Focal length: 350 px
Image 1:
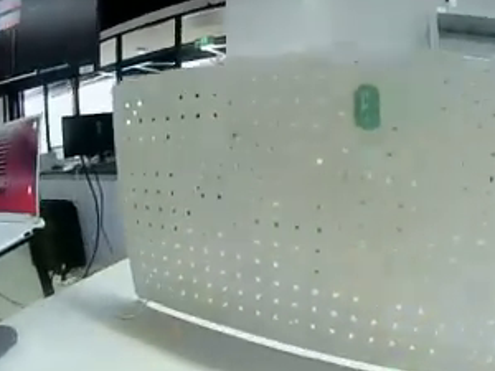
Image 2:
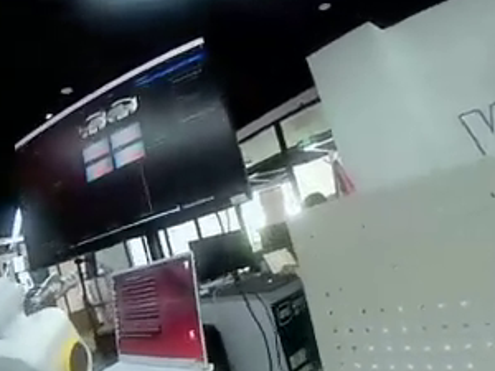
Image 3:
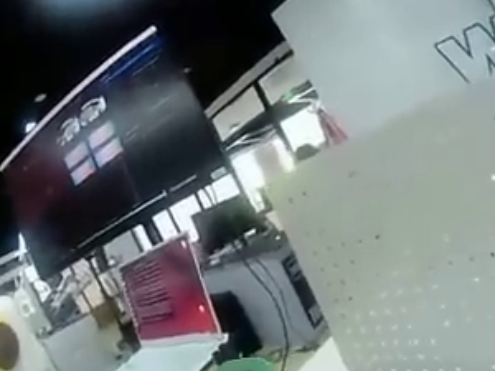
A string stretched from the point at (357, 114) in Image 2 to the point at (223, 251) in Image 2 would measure 66 inches.
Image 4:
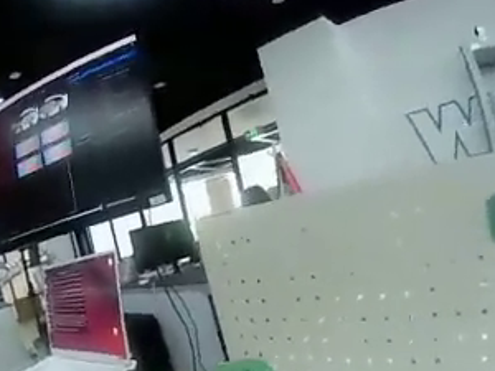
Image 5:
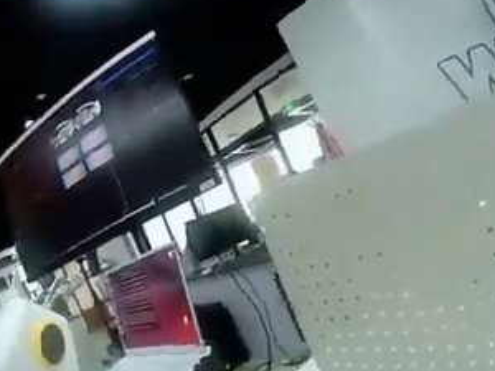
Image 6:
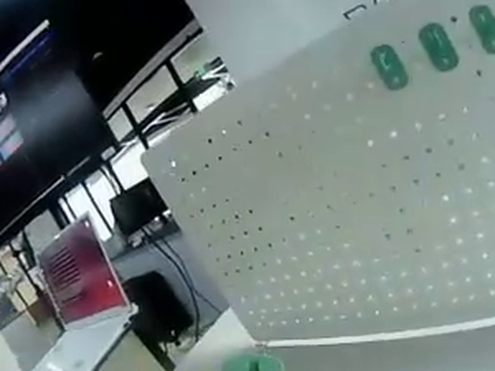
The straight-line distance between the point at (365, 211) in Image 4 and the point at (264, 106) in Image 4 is 154 inches.
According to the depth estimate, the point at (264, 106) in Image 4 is 162 inches from the camera.
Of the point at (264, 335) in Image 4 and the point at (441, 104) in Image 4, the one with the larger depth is the point at (441, 104) in Image 4.
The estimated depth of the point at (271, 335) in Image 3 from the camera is 101 inches.
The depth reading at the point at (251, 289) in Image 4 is 17 inches.
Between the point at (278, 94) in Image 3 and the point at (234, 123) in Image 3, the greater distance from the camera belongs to the point at (234, 123) in Image 3.
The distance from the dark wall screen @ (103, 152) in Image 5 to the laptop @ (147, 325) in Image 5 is 17 inches.
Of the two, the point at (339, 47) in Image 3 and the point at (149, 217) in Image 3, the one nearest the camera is the point at (149, 217) in Image 3.
